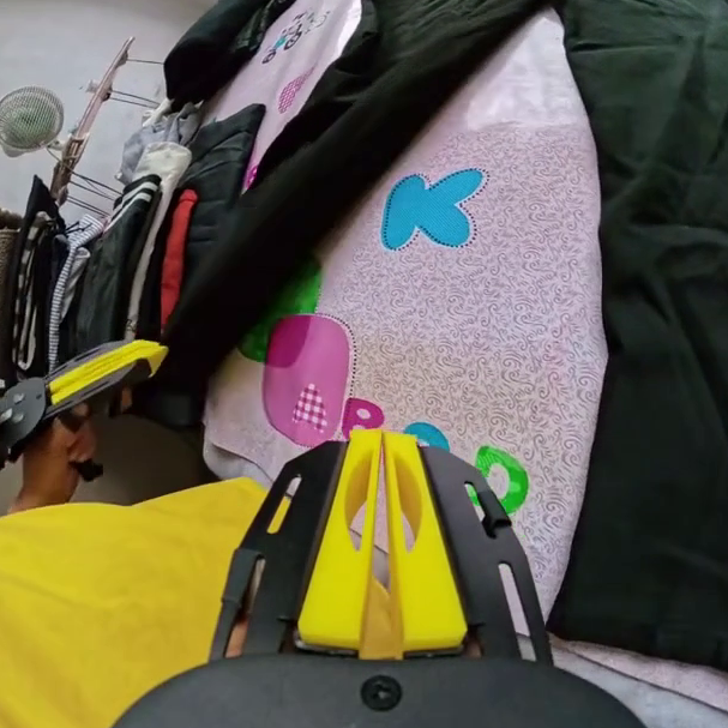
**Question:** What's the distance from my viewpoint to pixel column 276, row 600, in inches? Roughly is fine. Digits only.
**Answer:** 2

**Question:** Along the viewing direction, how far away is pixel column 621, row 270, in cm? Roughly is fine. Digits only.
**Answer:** 17

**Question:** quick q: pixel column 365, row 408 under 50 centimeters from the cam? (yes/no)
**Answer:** Yes.

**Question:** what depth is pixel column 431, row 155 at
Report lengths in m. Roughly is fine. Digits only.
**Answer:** 0.28

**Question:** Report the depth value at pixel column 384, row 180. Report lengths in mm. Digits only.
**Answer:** 314

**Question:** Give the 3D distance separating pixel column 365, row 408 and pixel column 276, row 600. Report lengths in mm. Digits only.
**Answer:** 231

